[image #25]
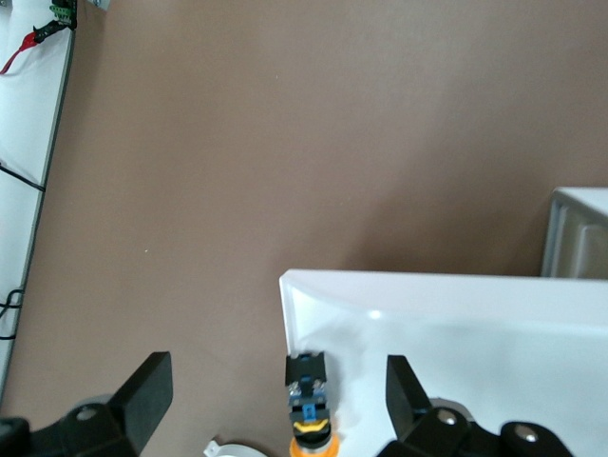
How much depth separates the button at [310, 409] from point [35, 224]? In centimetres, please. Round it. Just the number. 36
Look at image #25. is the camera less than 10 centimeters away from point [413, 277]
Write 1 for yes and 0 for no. 0
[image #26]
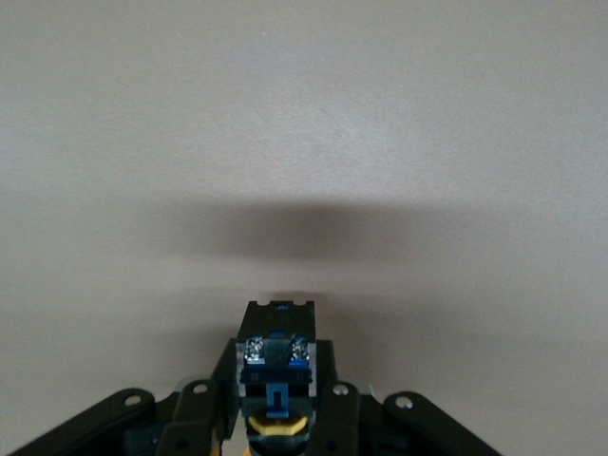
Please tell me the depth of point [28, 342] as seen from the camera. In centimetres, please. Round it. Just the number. 20
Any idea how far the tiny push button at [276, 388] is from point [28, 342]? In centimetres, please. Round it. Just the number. 16
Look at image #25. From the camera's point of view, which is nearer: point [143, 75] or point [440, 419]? point [440, 419]
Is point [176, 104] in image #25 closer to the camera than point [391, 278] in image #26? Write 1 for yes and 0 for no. 0
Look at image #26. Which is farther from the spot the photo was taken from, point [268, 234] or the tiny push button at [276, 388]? point [268, 234]
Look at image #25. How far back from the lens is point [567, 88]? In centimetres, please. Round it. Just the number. 36
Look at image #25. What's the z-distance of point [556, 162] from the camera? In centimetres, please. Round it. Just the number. 38
